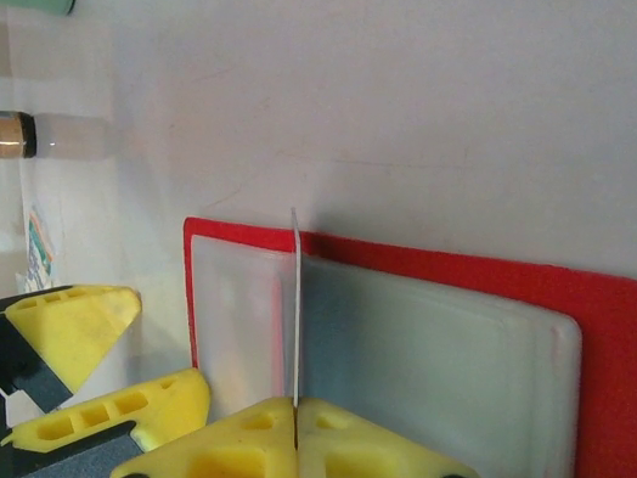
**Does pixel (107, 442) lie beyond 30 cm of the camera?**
No

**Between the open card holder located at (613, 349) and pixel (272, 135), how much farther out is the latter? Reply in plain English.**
Close to 6.8 cm.

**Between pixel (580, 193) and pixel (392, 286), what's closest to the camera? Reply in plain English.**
Should be pixel (580, 193).

